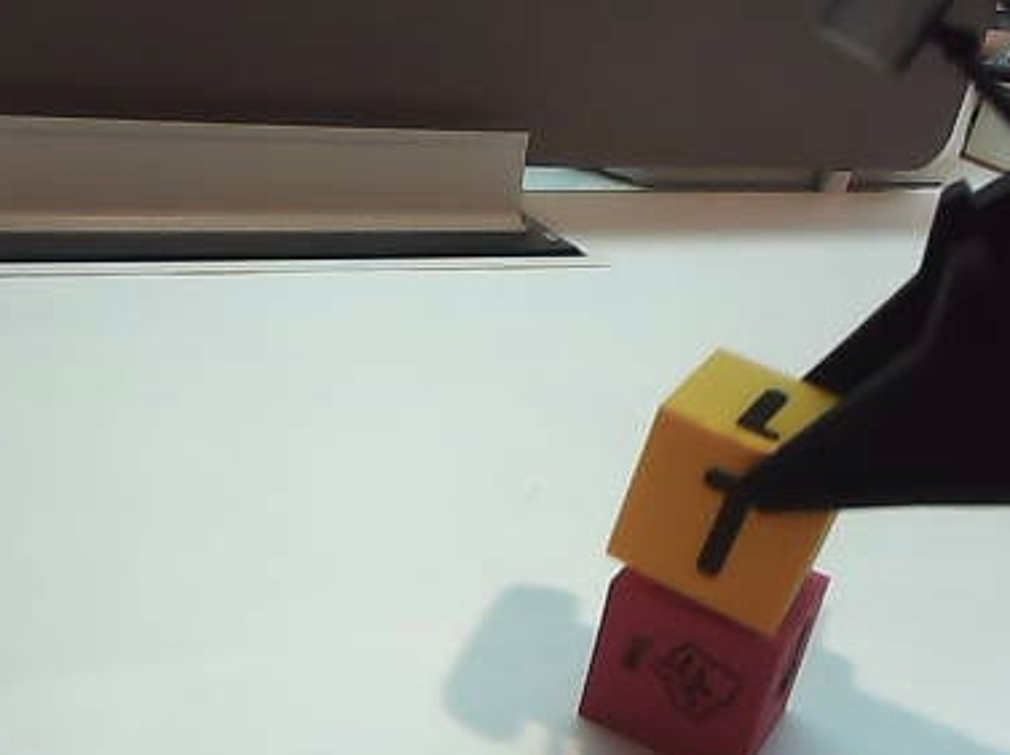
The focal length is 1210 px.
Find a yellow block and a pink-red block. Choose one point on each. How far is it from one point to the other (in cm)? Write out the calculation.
Yellow block: at (732, 558), depth ≈ 32.5 cm
Pink-red block: at (684, 678), depth ≈ 34.7 cm
Gap in the image plane ≈ 3.7 cm
Depth gap = 34.7 − 32.5 = 2.2 cm
Distance = √(gap in the image plane² + depth gap²) = √(3.7² + 2.2²) = 4.3 cm
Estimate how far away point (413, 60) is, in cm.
80.2
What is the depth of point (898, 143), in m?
0.99
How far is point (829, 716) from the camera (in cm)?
39.1
